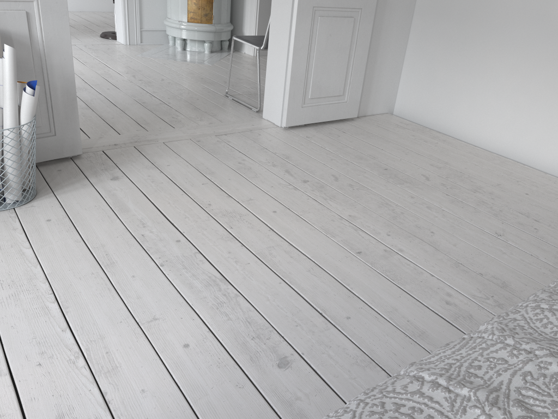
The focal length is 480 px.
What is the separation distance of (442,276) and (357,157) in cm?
122

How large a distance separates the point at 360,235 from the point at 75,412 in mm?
1278

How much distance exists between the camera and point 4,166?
77.6 inches

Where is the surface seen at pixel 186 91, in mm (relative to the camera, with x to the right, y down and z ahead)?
(-744, -927, 3869)

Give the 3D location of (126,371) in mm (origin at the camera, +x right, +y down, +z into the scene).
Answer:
(-409, 437, 1293)

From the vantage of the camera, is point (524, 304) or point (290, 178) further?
point (290, 178)

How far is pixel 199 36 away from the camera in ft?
17.2

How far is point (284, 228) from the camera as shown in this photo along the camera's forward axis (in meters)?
2.06

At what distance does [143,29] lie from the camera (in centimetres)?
546

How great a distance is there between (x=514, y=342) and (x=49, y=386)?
110 centimetres

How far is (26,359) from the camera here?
4.25ft

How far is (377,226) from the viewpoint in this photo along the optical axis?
7.03 ft

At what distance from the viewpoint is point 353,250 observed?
1.95 metres

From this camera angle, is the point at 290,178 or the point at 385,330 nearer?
the point at 385,330

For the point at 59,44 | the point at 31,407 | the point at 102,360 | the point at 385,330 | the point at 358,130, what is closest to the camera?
the point at 31,407

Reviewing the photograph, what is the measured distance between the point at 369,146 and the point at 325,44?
72 cm

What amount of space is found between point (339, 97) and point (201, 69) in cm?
181

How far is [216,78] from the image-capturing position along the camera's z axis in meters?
4.39

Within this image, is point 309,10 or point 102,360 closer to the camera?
point 102,360

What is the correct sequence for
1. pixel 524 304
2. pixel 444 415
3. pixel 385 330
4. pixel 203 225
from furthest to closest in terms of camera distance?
pixel 203 225
pixel 385 330
pixel 524 304
pixel 444 415

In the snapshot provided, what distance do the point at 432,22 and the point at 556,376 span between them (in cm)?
335

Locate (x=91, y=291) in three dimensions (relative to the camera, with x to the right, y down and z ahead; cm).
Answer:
(-61, 27, 157)

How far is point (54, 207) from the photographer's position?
80.0 inches
